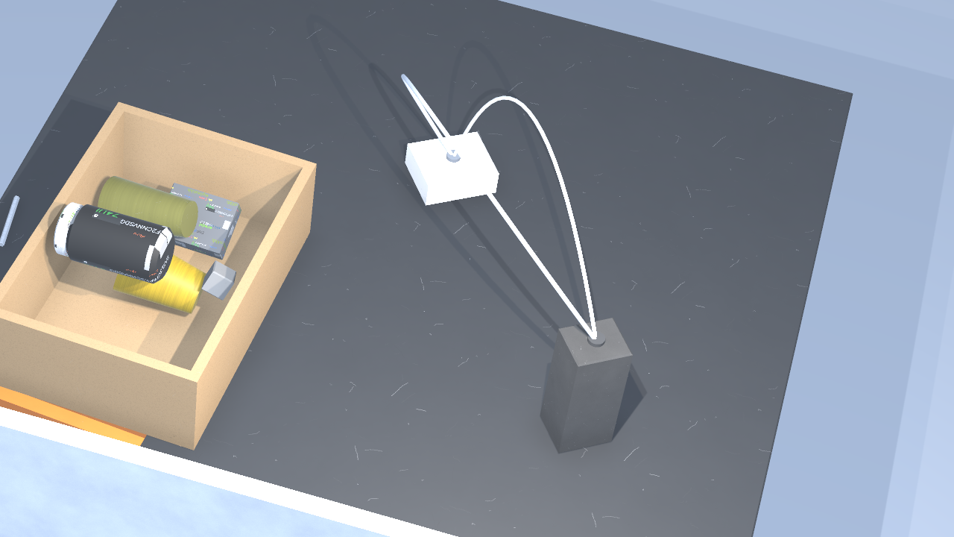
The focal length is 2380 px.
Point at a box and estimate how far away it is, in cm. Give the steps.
Location: (209, 221)
Endpoints: (190, 249), (208, 193)
Size in the image = √((208 - 190)² + (249 - 193)²) = 59 px
Actual size ≈ 7.4 cm
Depth = focal length × actual size / size in the image = 2380 × 7.4 / 59 = 298.5 cm
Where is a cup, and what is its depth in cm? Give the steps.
Location: (150, 205)
Endpoints: (101, 191), (196, 222)
Size in the image = √((196 - 101)² + (222 - 191)²) = 100 px
Actual size ≈ 12.1 cm
Depth = focal length × actual size / size in the image = 2380 × 12.1 / 100 = 288.0 cm
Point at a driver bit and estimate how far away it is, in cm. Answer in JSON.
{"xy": [9, 220], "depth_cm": 292.5}
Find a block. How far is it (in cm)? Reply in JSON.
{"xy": [218, 280], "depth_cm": 279.1}
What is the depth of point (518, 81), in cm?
322.1
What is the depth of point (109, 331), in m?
2.825
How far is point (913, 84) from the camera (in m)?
4.287
